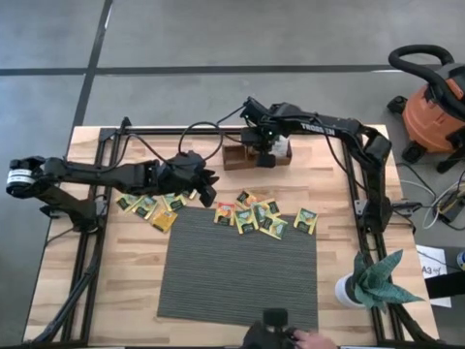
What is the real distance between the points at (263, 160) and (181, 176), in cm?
34.6
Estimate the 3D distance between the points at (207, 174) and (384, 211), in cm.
52.6
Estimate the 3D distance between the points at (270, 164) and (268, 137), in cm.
9.8
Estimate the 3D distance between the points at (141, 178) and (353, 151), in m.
0.51
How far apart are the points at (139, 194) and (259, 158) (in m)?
0.40
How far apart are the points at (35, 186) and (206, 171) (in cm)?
43.3
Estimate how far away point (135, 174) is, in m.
0.74
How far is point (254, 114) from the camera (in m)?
0.89
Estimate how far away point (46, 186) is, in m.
0.69
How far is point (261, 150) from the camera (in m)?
1.00
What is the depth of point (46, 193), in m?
0.75
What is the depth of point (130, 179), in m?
0.73
